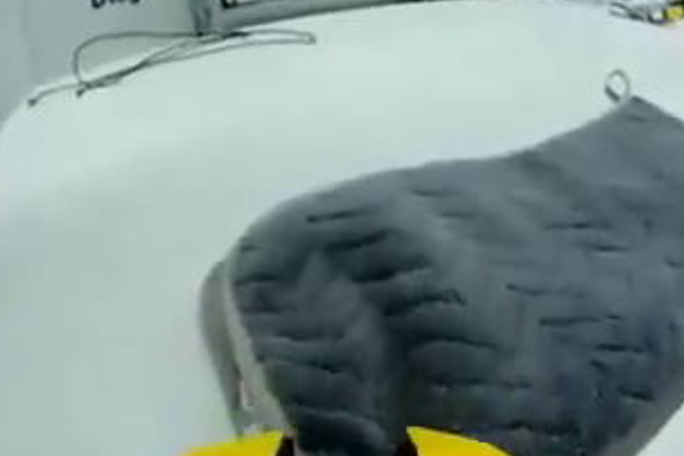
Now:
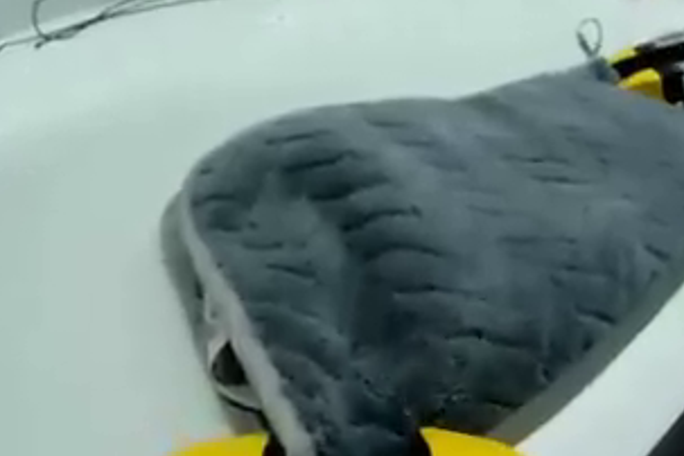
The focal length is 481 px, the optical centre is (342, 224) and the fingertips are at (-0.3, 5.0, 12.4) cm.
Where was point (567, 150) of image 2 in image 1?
[611, 213]
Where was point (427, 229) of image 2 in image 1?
[467, 315]
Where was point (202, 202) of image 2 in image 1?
[244, 281]
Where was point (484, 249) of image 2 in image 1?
[524, 332]
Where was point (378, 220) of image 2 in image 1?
[418, 306]
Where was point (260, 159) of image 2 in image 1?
[303, 237]
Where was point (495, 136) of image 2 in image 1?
[537, 202]
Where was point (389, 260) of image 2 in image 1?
[428, 351]
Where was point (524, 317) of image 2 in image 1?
[564, 403]
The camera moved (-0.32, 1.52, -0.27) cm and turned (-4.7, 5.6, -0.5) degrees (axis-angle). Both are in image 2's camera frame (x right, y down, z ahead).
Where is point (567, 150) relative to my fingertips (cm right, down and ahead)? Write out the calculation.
Same point in image 1: (611, 213)
Lens distortion: too large to triangulate
Depth ≈ 22.4 cm
Right of the camera ≈ 11.5 cm
Down from the camera ≈ -3.8 cm
Offset = (right, down, depth) − fingertips = (11.5, -3.8, 22.4) − (-0.3, 5.0, 12.4) = (11.8, -8.8, 10.0) cm
Would closing now pinch that exact spot? no
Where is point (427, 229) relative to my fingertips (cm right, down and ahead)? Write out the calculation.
Same point in image 1: (467, 315)
Lens distortion: too large to triangulate
Depth ≈ 15.5 cm
Right of the camera = (x − centre x) × depth ÷ focal length = (427 − 342) × 15.5 ÷ 481 = 2.7 cm
Down from the camera = (y − centre y) × depth ÷ focal length = (229 − 224) × 15.5 ÷ 481 = 0.2 cm
Offset = (right, down, depth) − fingertips = (2.7, 0.2, 15.5) − (-0.3, 5.0, 12.4) = (3.0, -4.8, 3.1) cm
Would closing now pinch that exact spot? no
